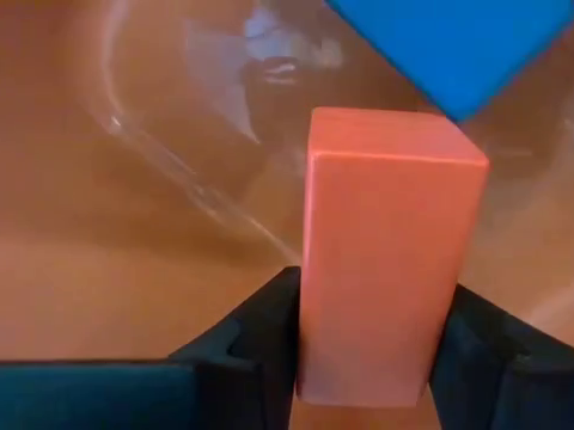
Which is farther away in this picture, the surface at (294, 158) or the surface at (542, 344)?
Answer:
The surface at (294, 158).
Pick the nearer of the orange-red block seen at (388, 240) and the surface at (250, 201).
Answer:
The orange-red block seen at (388, 240).
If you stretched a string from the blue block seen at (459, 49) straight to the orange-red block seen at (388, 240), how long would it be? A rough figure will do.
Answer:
Around 4 cm.
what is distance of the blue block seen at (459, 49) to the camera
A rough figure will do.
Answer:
Around 8 cm.
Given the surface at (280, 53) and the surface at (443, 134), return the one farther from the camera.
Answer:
The surface at (280, 53).
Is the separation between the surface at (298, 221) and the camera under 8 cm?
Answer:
Nope.
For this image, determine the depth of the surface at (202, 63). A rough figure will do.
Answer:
Around 12 cm.
